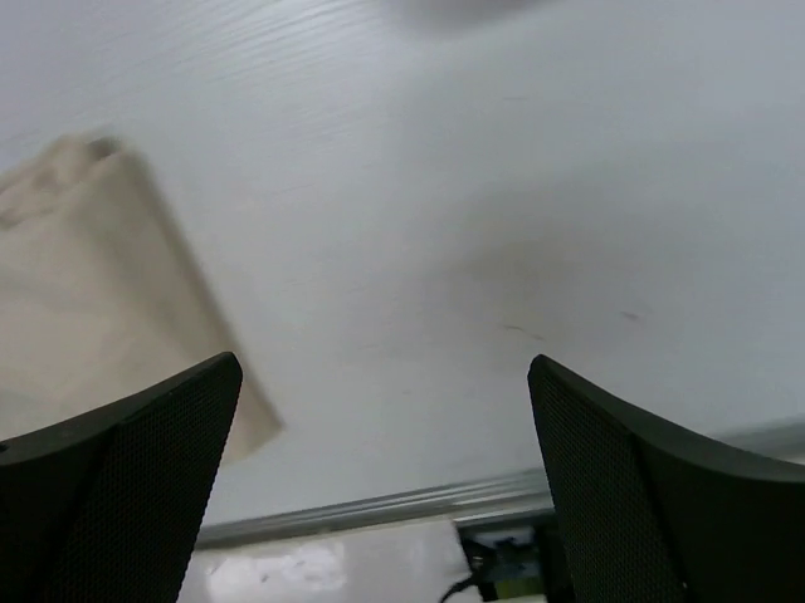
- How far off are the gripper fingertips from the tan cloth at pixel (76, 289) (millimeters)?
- about 282 mm
